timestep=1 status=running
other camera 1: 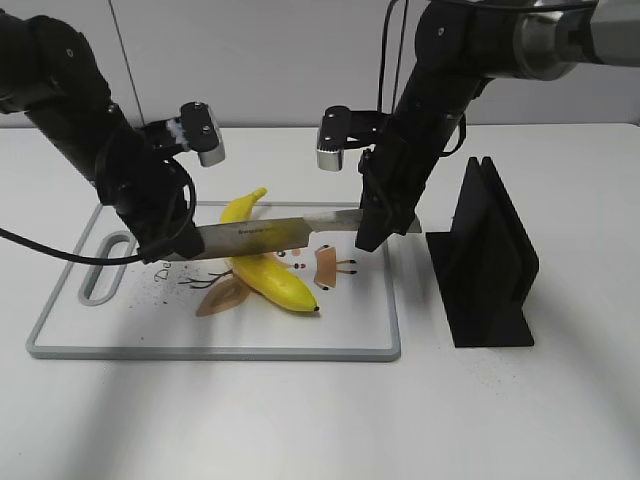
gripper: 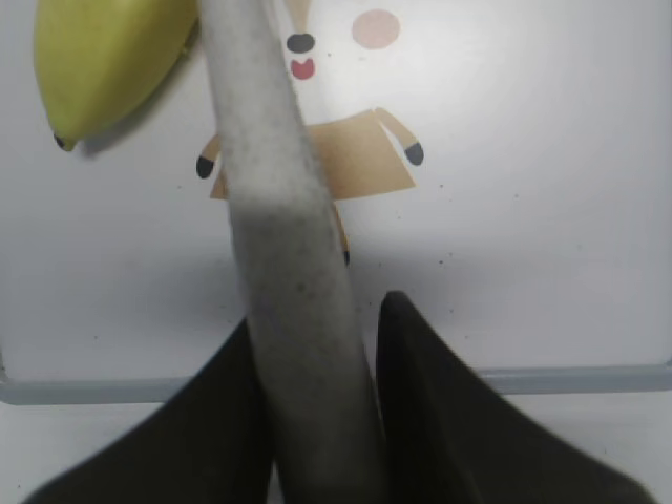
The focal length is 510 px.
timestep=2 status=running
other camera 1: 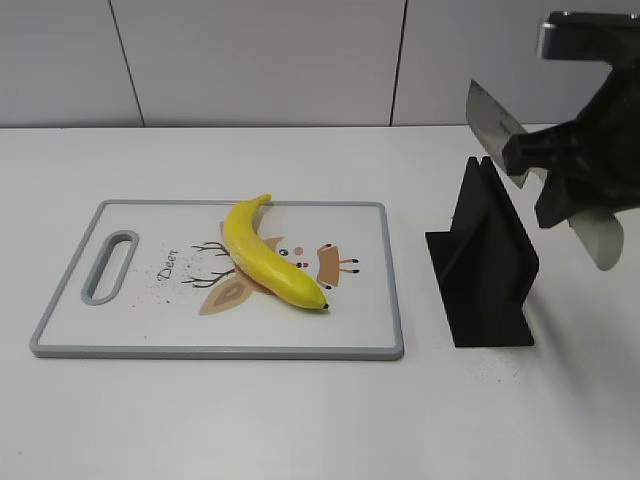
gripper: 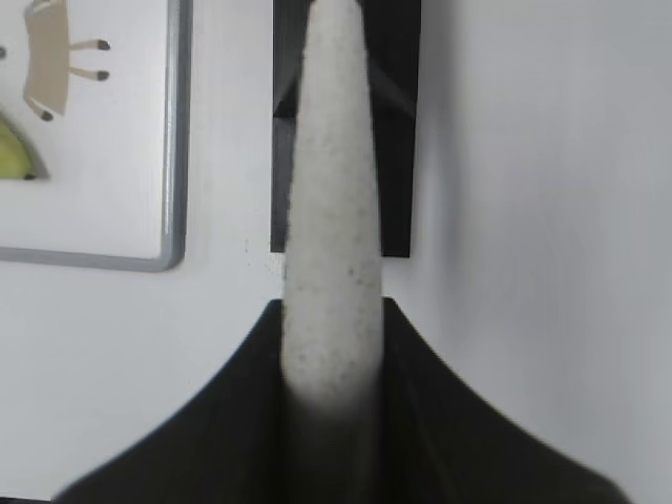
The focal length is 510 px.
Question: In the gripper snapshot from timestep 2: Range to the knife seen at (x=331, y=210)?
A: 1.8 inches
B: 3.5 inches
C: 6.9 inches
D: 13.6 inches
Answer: B

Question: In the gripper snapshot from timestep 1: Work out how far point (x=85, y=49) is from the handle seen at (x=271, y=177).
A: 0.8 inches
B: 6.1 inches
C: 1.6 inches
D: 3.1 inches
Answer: D

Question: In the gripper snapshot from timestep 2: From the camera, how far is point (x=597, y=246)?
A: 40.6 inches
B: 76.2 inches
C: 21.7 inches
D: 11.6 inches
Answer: D

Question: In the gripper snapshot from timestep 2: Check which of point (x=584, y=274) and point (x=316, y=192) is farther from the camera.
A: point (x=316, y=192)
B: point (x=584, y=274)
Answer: B

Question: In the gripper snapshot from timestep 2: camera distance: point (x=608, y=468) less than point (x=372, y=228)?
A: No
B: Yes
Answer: A

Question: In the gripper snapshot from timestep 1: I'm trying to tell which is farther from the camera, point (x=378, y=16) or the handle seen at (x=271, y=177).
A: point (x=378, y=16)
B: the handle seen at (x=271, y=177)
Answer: A

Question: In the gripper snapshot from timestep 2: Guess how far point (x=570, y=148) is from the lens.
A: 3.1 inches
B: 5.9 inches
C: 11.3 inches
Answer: C

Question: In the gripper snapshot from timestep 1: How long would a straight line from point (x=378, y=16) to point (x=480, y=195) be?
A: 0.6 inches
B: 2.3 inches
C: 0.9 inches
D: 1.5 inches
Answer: B

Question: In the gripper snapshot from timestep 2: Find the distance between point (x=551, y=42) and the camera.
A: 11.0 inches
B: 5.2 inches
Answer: A

